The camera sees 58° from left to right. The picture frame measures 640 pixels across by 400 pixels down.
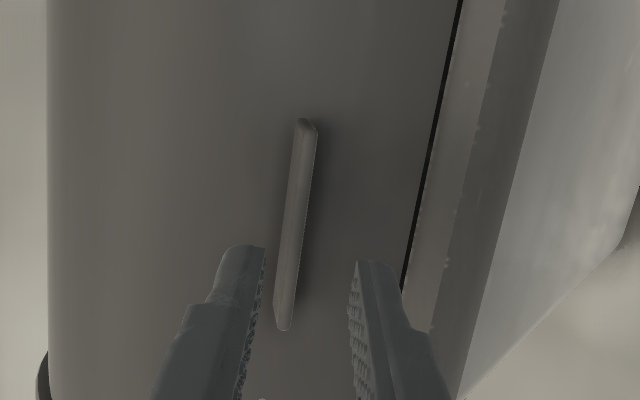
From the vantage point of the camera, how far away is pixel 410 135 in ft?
0.704

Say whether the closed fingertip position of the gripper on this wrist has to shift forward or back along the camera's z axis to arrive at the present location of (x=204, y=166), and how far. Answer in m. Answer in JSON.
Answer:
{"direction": "forward", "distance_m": 0.038}

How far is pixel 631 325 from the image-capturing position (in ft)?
1.826

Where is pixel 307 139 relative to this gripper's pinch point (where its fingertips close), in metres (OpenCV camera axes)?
(0.000, -0.042, 0.018)

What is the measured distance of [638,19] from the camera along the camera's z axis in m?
0.345

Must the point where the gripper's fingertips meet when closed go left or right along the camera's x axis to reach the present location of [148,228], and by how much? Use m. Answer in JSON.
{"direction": "left", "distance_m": 0.061}

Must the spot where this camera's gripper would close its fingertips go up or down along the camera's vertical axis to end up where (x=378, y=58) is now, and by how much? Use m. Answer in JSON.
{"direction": "up", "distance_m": 0.072}

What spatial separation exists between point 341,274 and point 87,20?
0.133 metres

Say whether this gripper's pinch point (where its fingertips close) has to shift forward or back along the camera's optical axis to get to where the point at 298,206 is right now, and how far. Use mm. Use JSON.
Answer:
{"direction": "forward", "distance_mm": 25}

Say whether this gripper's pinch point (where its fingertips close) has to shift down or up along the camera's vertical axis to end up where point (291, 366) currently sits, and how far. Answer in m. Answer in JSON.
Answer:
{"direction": "down", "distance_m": 0.045}

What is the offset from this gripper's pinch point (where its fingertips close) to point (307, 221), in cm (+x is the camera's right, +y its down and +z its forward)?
(-0.1, -1.5, 4.8)

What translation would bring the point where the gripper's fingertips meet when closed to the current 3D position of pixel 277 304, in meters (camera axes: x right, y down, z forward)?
(-0.012, 0.015, 0.044)

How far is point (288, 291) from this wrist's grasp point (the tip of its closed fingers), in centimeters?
3.7

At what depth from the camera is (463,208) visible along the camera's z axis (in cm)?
21.7

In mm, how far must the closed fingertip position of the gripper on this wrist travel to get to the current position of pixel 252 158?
56

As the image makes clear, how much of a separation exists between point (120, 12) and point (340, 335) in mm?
148

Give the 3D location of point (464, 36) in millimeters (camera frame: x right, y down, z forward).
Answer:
(51, -58, 205)

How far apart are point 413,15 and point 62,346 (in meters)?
0.209

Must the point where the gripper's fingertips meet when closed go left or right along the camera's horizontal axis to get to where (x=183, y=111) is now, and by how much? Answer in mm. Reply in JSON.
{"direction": "left", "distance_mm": 44}

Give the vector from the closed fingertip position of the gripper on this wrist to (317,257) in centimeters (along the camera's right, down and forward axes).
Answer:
(0.3, -0.1, 5.4)
